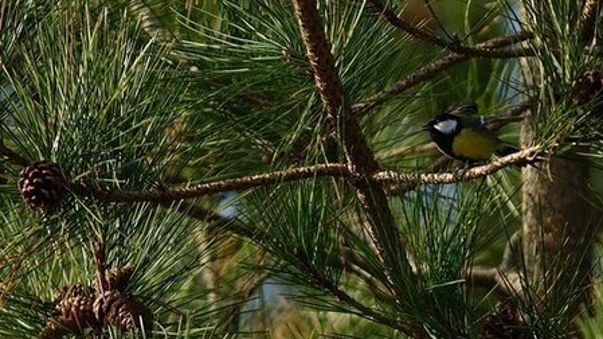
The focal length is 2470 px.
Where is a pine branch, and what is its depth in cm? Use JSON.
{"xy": [292, 178], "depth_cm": 294.2}
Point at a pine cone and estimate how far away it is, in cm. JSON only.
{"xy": [121, 311], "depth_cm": 289.4}
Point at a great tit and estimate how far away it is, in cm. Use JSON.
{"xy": [466, 135], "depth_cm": 322.4}
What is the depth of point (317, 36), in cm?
288.2
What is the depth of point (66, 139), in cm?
284.9
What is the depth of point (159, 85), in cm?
302.2
